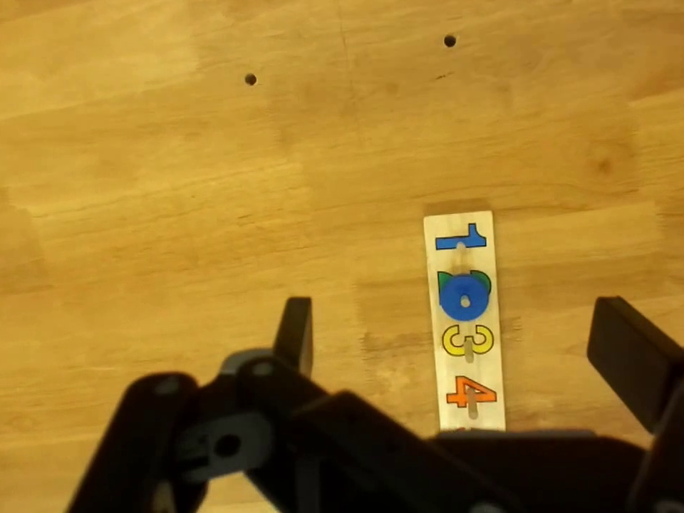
What depth would a depth sensor at the camera report for pixel [578, 374]? Answer in cm. Tell me briefly.
Roughly 42.1 centimeters.
closer to camera: pixel [514, 37] or pixel [19, 141]? Answer in a sentence.
Pixel [514, 37] is nearer.
How far does pixel [489, 421] lie from the point of view of this shot? Answer in cm. Tell me briefly.
Approximately 43.6 centimeters.
In this picture, how far from the camera is pixel [234, 219]? Answer in cm. Answer in a sentence.
I'd say 45.2 centimeters.
How far away does pixel [670, 177] sit from the point where this was shot? Answer in cm. Answer in a sentence.
It's roughly 38.2 centimeters from the lens.
Depth reading at pixel [270, 216]? Answer in cm. Tell me briefly.
Maybe 44.6 centimeters.
